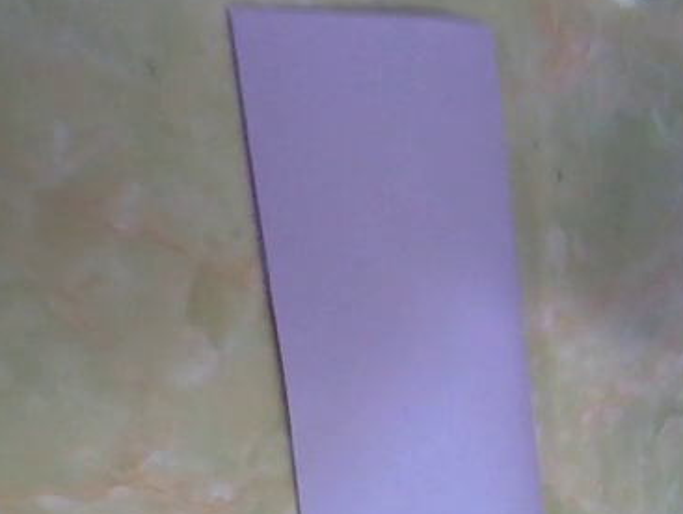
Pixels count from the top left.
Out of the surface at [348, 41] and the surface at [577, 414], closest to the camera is the surface at [348, 41].
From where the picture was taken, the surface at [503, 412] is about 25 cm away.
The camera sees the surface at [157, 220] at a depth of 17 cm.
